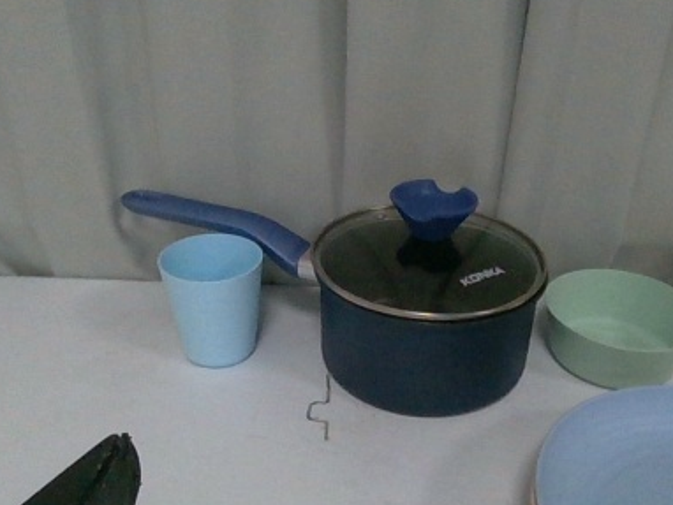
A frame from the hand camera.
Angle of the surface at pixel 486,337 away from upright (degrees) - 8 degrees
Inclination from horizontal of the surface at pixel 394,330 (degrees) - 80 degrees
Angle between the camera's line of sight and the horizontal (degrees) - 27 degrees
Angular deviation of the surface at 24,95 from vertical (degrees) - 7 degrees
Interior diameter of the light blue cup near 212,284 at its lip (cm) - 7 cm
